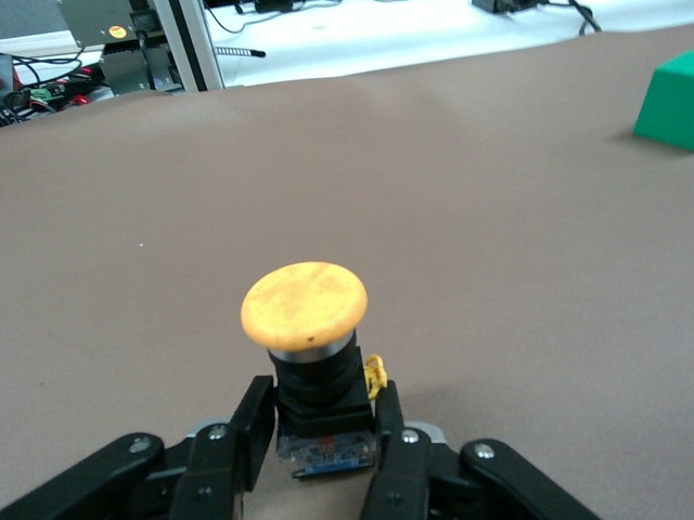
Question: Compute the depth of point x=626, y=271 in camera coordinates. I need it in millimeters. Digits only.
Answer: 219

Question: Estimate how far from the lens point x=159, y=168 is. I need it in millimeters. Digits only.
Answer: 373

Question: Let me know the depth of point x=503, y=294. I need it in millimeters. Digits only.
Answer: 217

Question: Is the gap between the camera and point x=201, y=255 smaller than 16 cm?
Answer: no

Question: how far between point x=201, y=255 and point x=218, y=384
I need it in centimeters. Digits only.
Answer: 10.4

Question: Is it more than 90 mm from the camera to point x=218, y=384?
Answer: yes

